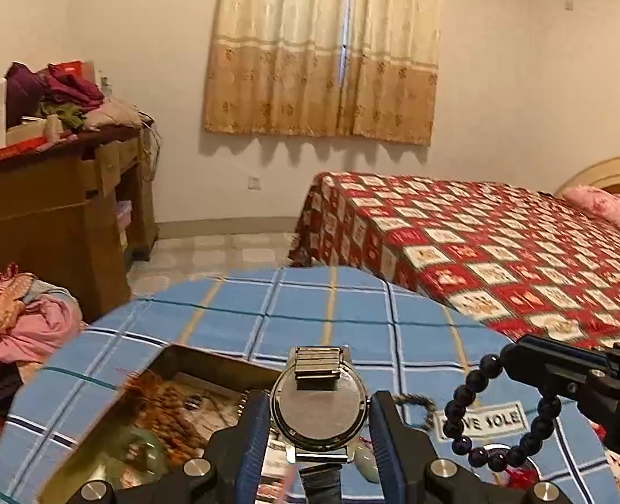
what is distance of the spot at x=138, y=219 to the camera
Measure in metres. The camera is separated from the spot at x=138, y=219 by 1.81 m.
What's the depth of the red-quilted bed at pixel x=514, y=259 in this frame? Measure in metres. The distance from the camera to the red-quilted bed at pixel x=514, y=259 comes out to 0.68 m.
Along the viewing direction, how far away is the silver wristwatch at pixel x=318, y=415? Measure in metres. Along the camera's viewing axis, the silver wristwatch at pixel x=318, y=415 is 0.11 m out.
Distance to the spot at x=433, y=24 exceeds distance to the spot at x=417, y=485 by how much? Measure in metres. With the spot at x=417, y=485 set to zero depth, the spot at x=433, y=24 sits at 1.88 m.
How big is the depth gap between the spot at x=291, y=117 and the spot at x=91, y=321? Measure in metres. Along the optical axis, the spot at x=291, y=117 is offset behind the spot at x=91, y=321 by 0.93 m.
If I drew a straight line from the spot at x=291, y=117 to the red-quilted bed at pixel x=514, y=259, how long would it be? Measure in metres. From the spot at x=291, y=117 to the red-quilted bed at pixel x=514, y=259 it is 1.71 m.
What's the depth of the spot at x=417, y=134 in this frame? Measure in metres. The distance from the camera to the spot at x=417, y=134 is 2.26 m.
